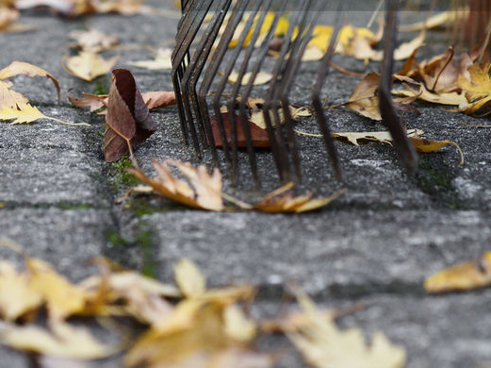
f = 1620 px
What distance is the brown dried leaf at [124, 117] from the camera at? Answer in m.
~0.954 m
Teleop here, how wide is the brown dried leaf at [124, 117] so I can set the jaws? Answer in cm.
~2.9 cm
